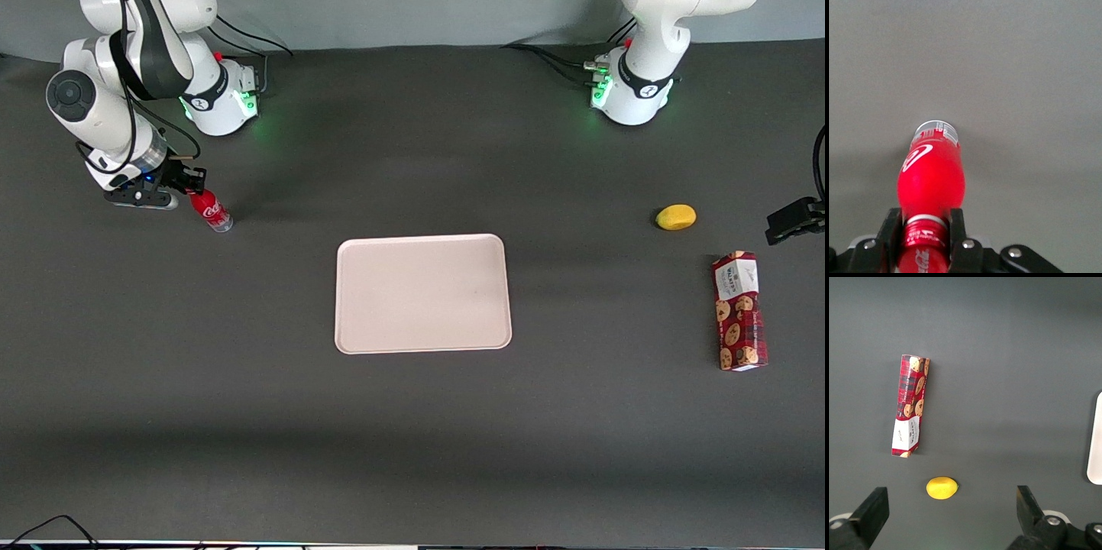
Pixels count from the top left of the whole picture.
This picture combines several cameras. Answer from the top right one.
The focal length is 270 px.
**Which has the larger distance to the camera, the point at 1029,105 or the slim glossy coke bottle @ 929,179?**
point at 1029,105

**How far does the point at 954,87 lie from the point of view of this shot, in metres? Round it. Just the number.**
0.29

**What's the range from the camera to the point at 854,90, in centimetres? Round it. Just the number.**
28

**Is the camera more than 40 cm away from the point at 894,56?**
nope

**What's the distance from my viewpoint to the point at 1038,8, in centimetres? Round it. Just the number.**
28

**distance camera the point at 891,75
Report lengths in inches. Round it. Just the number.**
11

